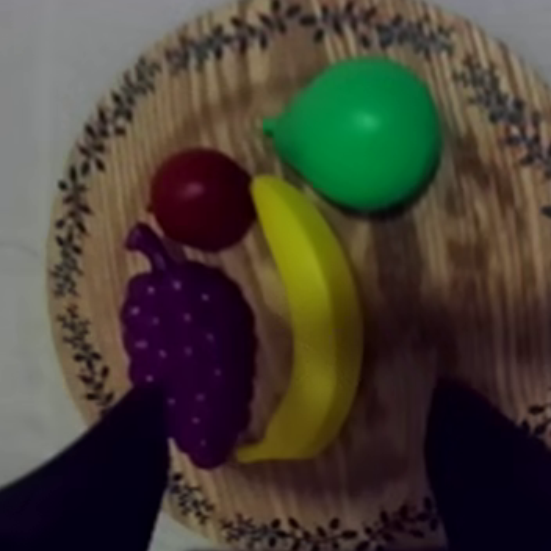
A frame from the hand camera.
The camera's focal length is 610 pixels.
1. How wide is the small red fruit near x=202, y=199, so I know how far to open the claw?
0.050 m
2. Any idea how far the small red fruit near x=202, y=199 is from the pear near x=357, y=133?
0.086 m
